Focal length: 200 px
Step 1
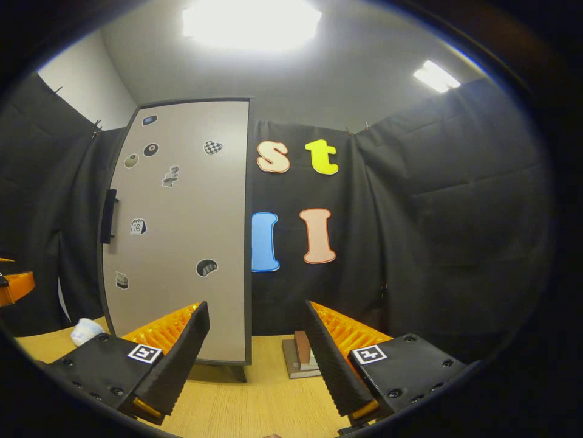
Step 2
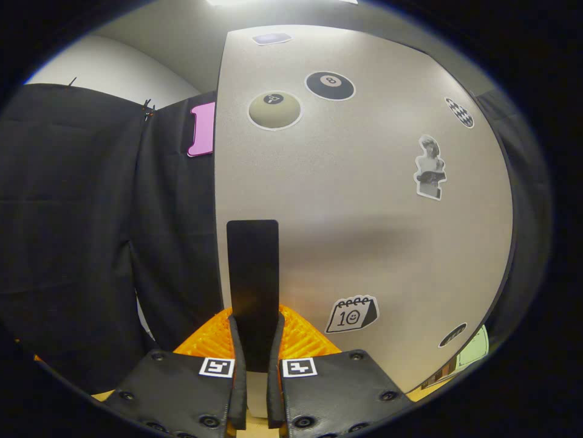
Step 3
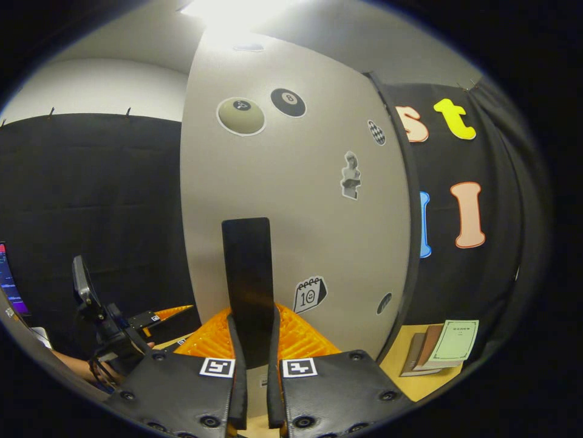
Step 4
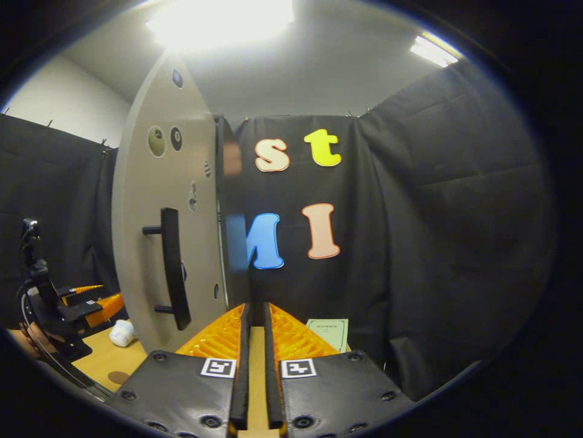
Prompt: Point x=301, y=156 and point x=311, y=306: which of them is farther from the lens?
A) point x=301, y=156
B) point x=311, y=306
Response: A

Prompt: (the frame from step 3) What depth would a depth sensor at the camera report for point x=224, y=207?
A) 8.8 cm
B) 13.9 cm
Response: B

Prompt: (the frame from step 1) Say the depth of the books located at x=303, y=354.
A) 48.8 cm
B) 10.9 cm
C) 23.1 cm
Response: A

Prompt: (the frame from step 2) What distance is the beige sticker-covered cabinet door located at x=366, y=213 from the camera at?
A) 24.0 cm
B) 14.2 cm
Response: B

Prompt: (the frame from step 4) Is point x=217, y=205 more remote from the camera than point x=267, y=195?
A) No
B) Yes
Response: A

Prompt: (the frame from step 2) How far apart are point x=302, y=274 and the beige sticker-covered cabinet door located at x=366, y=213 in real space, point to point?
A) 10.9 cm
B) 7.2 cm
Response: B

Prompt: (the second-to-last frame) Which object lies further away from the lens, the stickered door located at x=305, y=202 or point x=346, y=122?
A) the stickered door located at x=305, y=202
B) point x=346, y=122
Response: B

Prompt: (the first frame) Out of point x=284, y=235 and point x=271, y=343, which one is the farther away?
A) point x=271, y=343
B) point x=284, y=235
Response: B

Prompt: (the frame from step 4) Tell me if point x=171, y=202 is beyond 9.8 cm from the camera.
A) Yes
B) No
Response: A

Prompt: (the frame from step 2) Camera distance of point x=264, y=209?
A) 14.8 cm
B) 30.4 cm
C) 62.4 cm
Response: A

